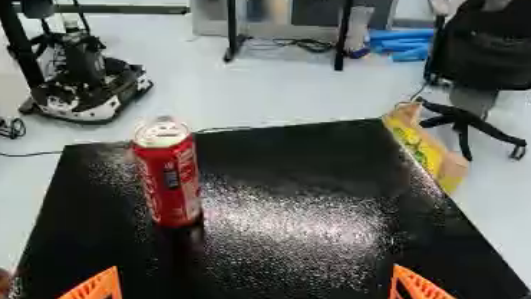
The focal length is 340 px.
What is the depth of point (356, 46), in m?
2.748
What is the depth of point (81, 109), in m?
1.892
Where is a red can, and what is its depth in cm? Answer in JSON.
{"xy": [162, 143], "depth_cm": 30.1}
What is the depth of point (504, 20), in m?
1.401
